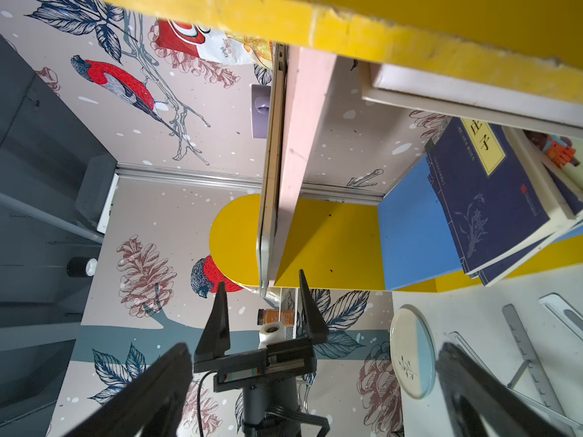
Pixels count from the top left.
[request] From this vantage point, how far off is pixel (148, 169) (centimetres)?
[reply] 88.2cm from the camera.
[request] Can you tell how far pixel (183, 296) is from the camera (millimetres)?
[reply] Around 807mm.
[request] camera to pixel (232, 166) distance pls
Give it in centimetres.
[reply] I'd say 85.0cm.
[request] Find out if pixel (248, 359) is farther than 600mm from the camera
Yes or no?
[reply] no
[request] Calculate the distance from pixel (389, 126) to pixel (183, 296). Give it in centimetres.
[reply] It comes to 77.7cm.
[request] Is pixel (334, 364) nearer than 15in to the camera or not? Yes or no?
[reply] no
